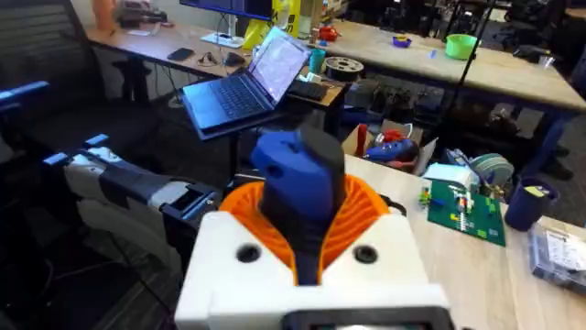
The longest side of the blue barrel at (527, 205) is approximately 0.11m.
